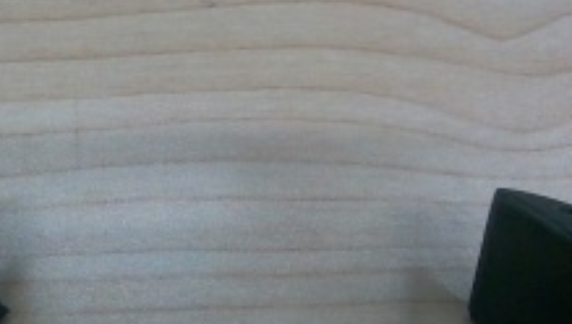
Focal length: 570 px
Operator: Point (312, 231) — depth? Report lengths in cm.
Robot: 11.0
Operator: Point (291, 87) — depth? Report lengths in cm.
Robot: 12.5
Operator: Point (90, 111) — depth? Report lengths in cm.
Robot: 11.4
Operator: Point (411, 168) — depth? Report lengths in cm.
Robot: 12.0
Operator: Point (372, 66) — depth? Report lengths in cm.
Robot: 13.2
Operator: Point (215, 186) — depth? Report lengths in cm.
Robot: 11.1
